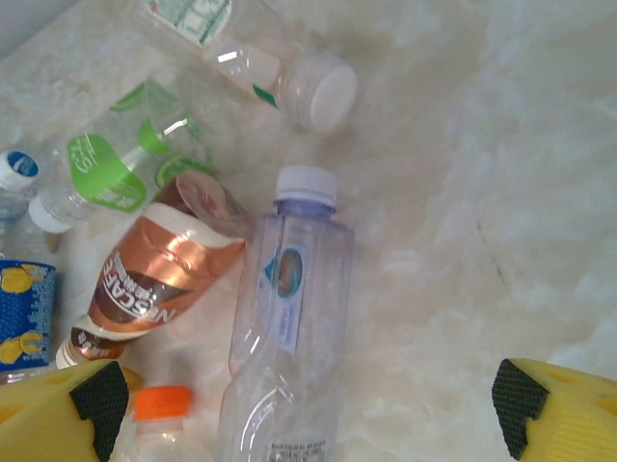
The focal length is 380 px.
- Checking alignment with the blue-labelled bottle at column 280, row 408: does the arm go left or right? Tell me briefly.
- Left, I think.
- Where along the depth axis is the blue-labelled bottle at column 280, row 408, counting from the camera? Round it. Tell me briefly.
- 7 in or so.
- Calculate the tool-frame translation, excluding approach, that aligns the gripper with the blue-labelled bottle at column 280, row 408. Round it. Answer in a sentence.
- You'd move 1 in to the left and 3 in down.
